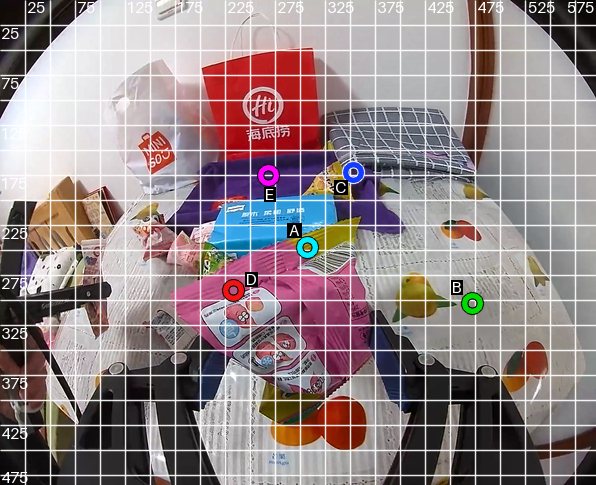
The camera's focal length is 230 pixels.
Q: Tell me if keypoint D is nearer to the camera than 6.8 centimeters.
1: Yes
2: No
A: 2
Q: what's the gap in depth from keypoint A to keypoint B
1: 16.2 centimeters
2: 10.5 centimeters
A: 2
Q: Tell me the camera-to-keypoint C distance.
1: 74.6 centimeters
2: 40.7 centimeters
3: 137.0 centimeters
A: 2
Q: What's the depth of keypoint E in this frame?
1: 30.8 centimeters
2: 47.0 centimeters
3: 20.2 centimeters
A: 2
